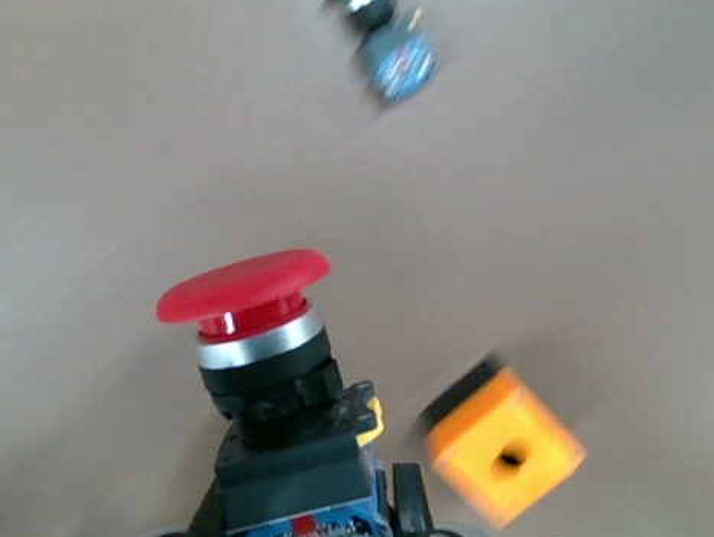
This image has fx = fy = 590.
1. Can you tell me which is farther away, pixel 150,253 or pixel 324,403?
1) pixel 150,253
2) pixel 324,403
1
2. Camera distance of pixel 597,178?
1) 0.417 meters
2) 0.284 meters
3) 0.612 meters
1
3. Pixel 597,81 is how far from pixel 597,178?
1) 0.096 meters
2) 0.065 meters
2
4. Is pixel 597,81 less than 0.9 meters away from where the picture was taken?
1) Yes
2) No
1
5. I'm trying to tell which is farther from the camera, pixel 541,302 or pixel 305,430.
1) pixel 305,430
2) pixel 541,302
2
